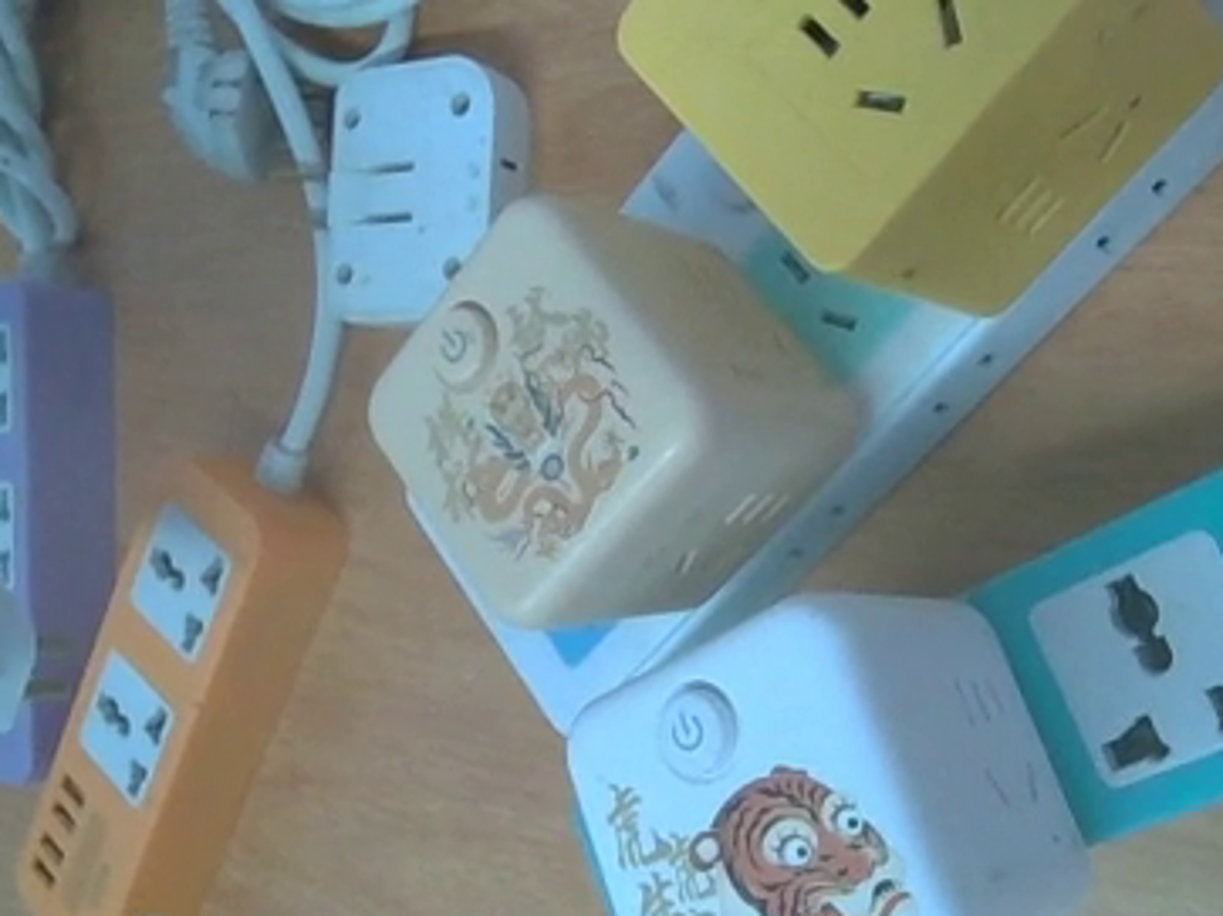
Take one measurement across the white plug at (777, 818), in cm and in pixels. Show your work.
Actual size ~ 7.4 cm
Edges: (603, 881), (1033, 727)
Apparent size = sqrt((1033 - 603)**2 + (881 - 727)**2) = 457 px
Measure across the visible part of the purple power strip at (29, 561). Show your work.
Actual size ~ 15.6 cm
Edges: (26, 278), (33, 782)
Apparent size = sqrt((33 - 26)**2 + (782 - 278)**2) = 504 px
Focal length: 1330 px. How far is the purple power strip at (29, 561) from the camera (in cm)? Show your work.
Depth = focal length * actual size / apparent size = 1330 * 15.6 / 504 = 41.2 cm
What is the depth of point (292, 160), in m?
0.372
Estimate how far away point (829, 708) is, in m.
0.186
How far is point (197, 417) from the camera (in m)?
0.407
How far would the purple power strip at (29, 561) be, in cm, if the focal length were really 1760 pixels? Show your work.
Depth = focal length * actual size / apparent size = 1760 * 15.6 / 504 = 54.5 cm
